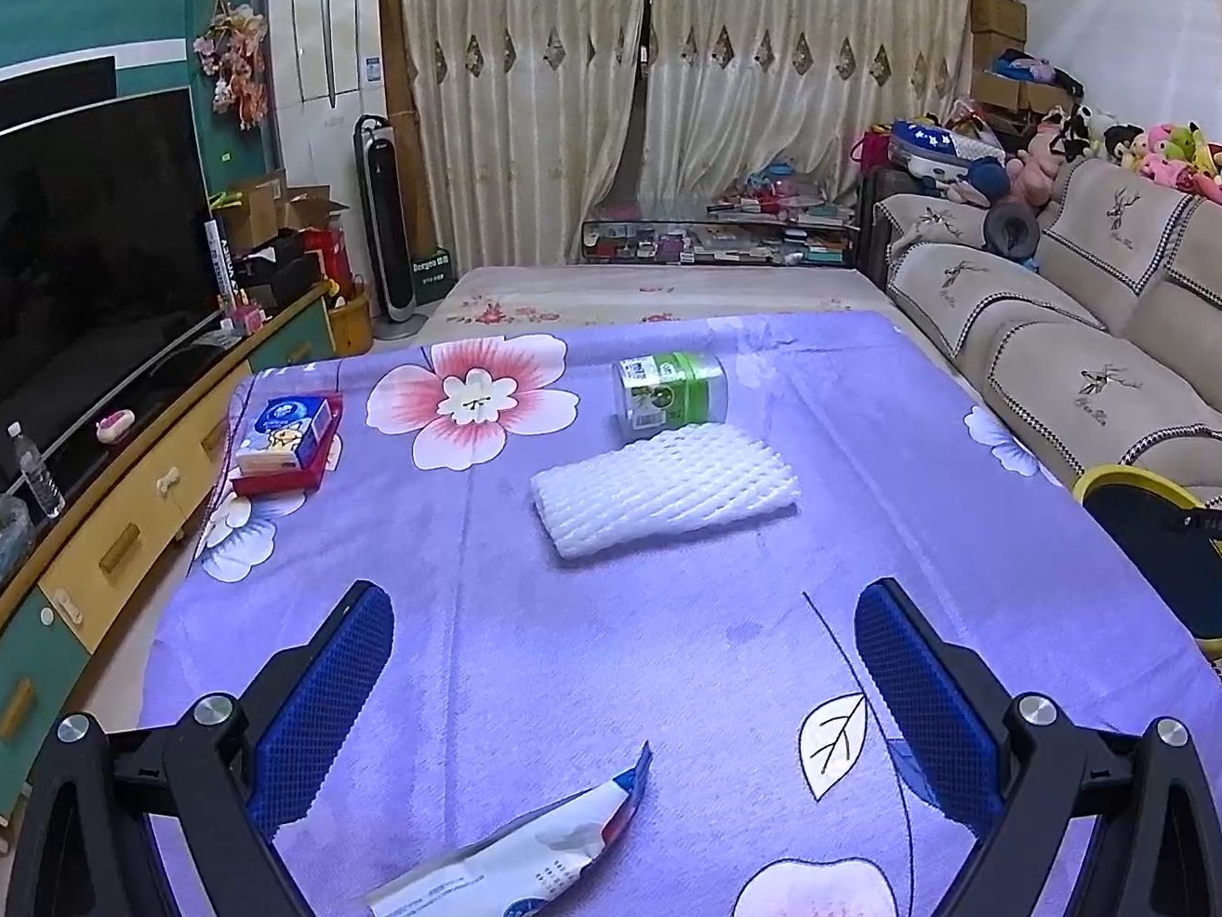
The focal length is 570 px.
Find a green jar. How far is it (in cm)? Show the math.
Location: (668, 397)
Edges: (619, 401), (726, 383)
Size in pixels = √((726 - 619)² + (401 - 383)²) = 109 px
Actual size ≈ 7.3 cm
Depth = focal length · actual size / size in pixels = 570 · 7.3 / 109 = 38.2 cm
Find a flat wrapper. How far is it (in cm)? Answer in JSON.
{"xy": [511, 881], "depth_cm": 14.8}
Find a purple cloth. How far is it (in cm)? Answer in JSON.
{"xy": [668, 637], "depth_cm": 25.9}
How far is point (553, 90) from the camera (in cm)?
237.8
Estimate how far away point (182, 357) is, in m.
1.41
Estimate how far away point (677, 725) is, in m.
0.22
